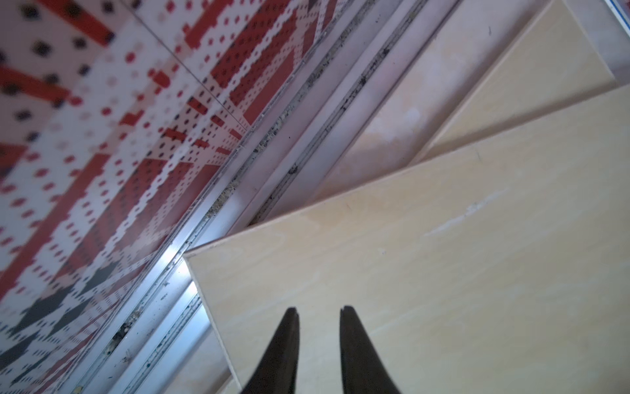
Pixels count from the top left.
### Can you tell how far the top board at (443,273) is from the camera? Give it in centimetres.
~19.5 centimetres.

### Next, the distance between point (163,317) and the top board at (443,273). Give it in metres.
~0.268 metres.

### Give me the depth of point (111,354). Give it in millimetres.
~217 millimetres.

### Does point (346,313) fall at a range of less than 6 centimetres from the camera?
No.

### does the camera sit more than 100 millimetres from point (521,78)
Yes.

